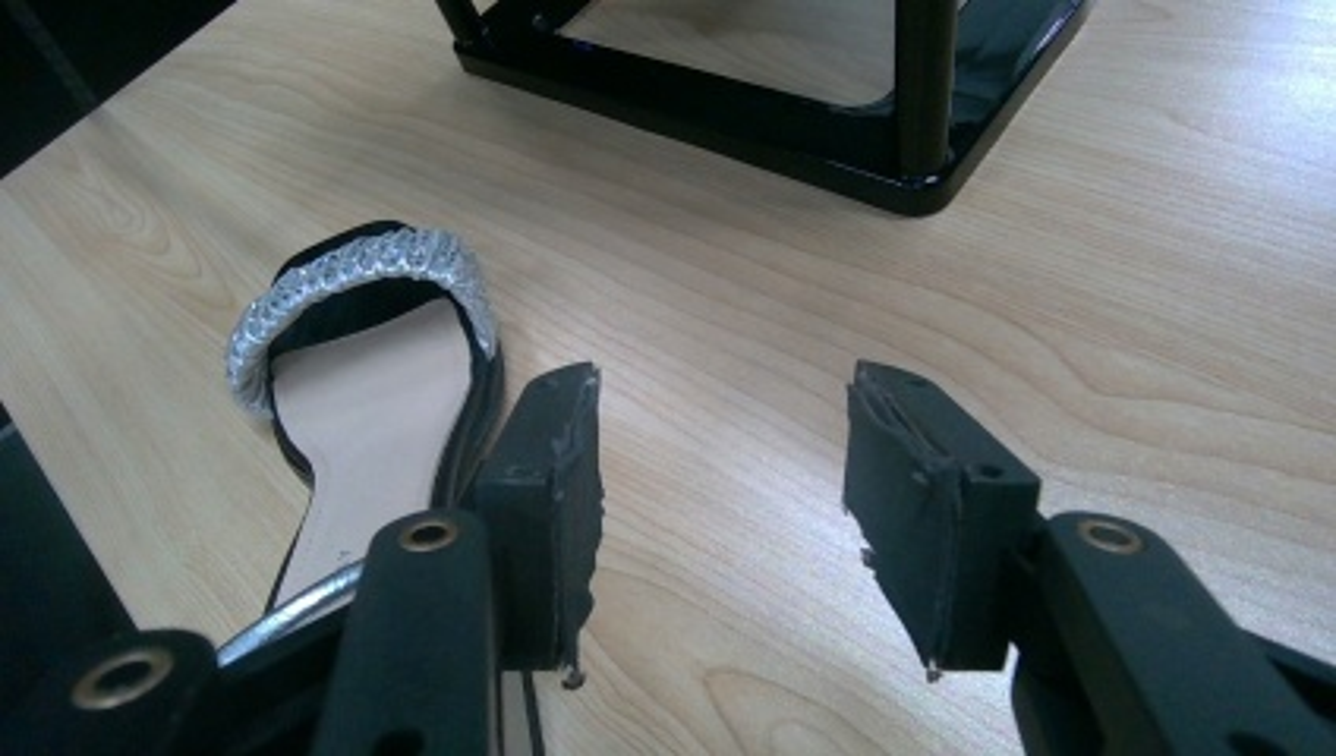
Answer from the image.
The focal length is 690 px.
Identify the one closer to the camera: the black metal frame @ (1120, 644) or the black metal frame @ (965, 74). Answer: The black metal frame @ (1120, 644)
